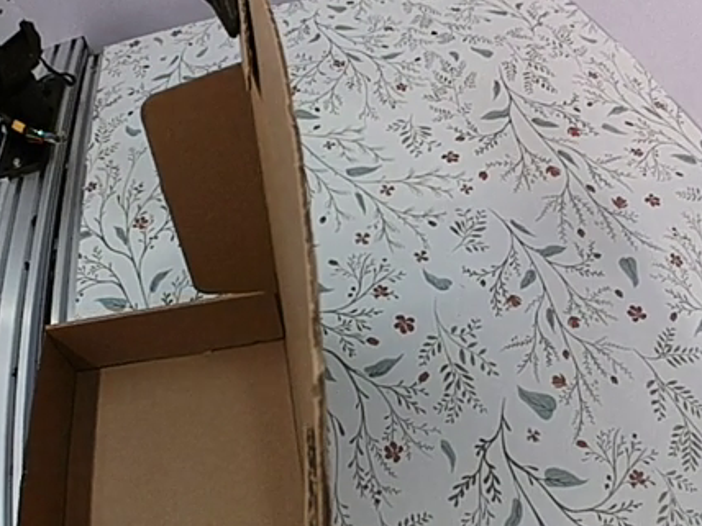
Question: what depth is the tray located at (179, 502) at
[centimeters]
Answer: That's 34.3 cm.

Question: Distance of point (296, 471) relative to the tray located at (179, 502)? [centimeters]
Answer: About 8.3 cm apart.

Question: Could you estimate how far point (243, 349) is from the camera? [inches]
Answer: Close to 16.5 in.

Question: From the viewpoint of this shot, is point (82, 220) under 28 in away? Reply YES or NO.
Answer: YES

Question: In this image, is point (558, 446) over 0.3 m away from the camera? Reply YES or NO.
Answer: YES

